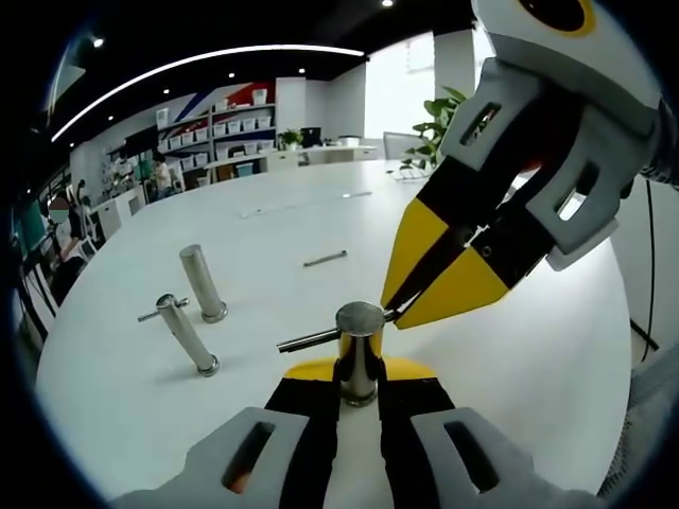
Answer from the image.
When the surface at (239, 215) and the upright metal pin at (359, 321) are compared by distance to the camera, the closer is the upright metal pin at (359, 321).
